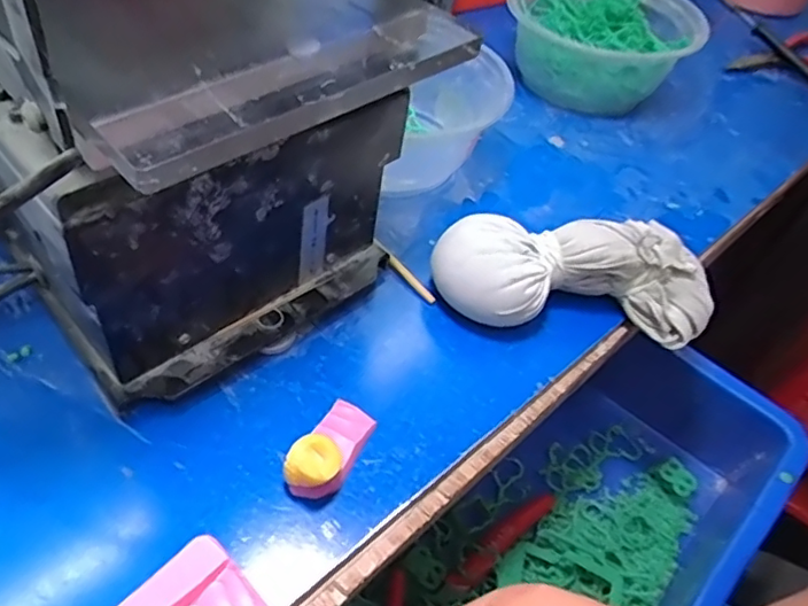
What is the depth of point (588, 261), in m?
0.312
